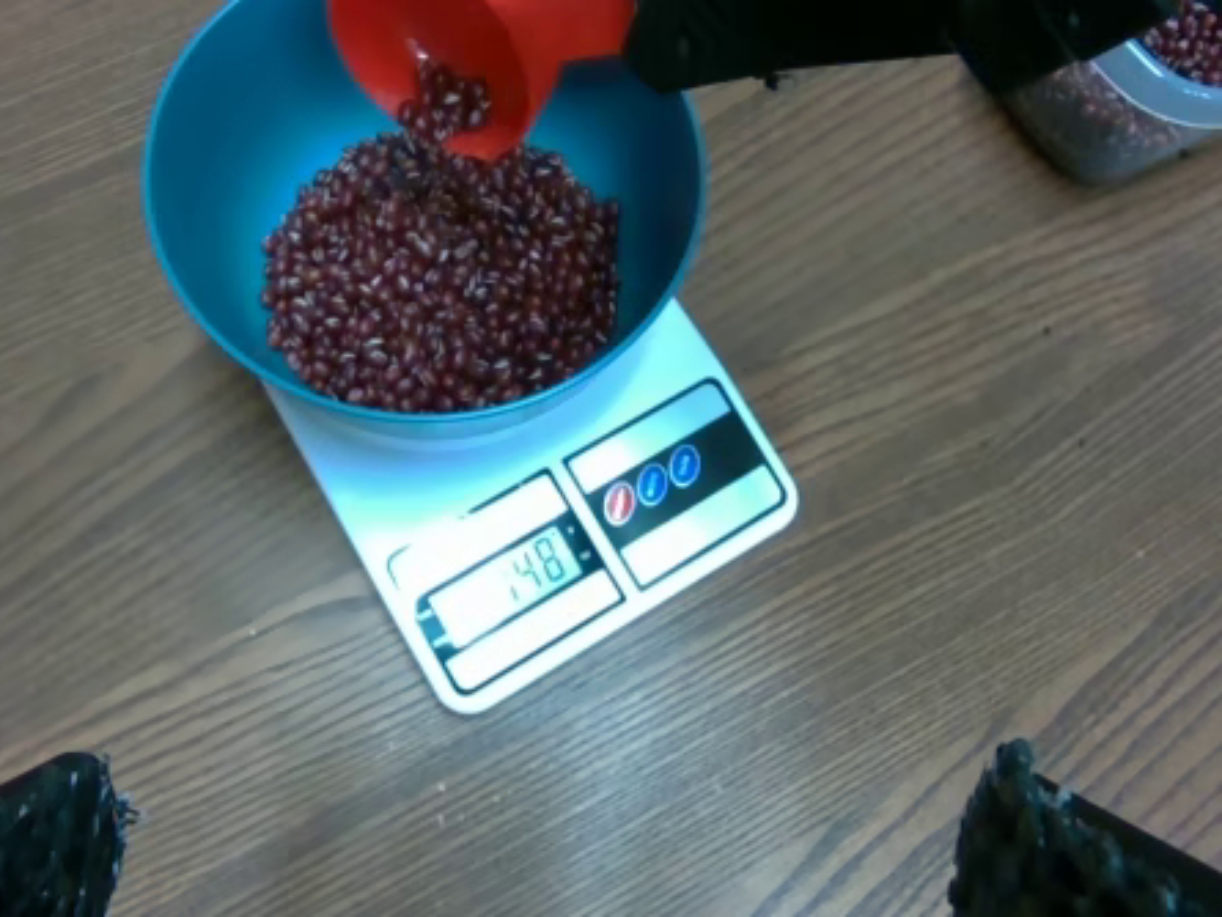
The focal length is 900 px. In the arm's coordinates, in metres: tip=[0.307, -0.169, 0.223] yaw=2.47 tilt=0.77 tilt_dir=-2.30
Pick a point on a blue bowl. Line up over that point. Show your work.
Blue bowl: at (262, 108)
Going straight down, the gripper lands at: (508, 788)
Gap right in the image ≈ -0.092 m
Gap up in the image ≈ 0.220 m
Image right, in the arm's axes = (cos(yaw), sin(yaw)) = (cos(2.47), sin(2.47)) = (-0.783, 0.622)
Image up, in the arm's axes = (-sin(yaw), cos(yaw)) = (-0.622, -0.783)
Move = gap right × image right + gap up × image up = -0.092 × (-0.783, 0.622) + 0.220 × (-0.622, -0.783) = (-0.065, -0.229) m
Goal = tip + move = (0.307, -0.169) + (-0.065, -0.229) = (0.242, -0.398) m
Distance to move = √((-0.065)² + (-0.229)²) = 0.238 m
Lined up already (within 0.02 m)? 0.238 ≥ 0.02, so no
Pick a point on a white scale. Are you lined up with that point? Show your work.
White scale: at (536, 528)
Going straight down, the gripper lands at: (508, 788)
Gap right in the image ≈ 0.008 m
Gap up in the image ≈ 0.089 m
Image right, in the arm's axes = (cos(yaw), sin(yaw)) = (cos(2.47), sin(2.47)) = (-0.783, 0.622)
Image up, in the arm's axes = (-sin(yaw), cos(yaw)) = (-0.622, -0.783)
Move = gap right × image right + gap up × image up = 0.008 × (-0.783, 0.622) + 0.089 × (-0.622, -0.783) = (-0.062, -0.065) m
Goal = tip + move = (0.307, -0.169) + (-0.062, -0.065) = (0.245, -0.234) m
Distance to move = √((-0.062)² + (-0.065)²) = 0.090 m
Lined up (within 0.02 m)? 0.090 ≥ 0.02, so no
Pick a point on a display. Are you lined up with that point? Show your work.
Display: at (506, 586)
Going straight down, the gripper lands at: (508, 788)
Gap right in the image ≈ -0.002 m
Gap up in the image ≈ 0.069 m
Image right, in the arm's axes = (cos(yaw), sin(yaw)) = (cos(2.47), sin(2.47)) = (-0.783, 0.622)
Image up, in the arm's axes = (-sin(yaw), cos(yaw)) = (-0.622, -0.783)
Move = gap right × image right + gap up × image up = -0.002 × (-0.783, 0.622) + 0.069 × (-0.622, -0.783) = (-0.041, -0.055) m
Goal = tip + move = (0.307, -0.169) + (-0.041, -0.055) = (0.266, -0.224) m
Distance to move = √((-0.041)² + (-0.055)²) = 0.069 m
Lined up (within 0.02 m)? 0.069 ≥ 0.02, so no
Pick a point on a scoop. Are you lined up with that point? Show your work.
Scoop: at (506, 37)
Going straight down, the gripper lands at: (508, 788)
Gap right in the image ≈ -0.008 m
Gap up in the image ≈ 0.185 m
Image right, in the arm's axes = (cos(yaw), sin(yaw)) = (cos(2.47), sin(2.47)) = (-0.783, 0.622)
Image up, in the arm's axes = (-sin(yaw), cos(yaw)) = (-0.622, -0.783)
Move = gap right × image right + gap up × image up = -0.008 × (-0.783, 0.622) + 0.185 × (-0.622, -0.783) = (-0.109, -0.150) m
Goal = tip + move = (0.307, -0.169) + (-0.109, -0.150) = (0.198, -0.319) m
Distance to move = √((-0.109)² + (-0.150)²) = 0.185 m
Lined up (within 0.02 m)? 0.185 ≥ 0.02, so no
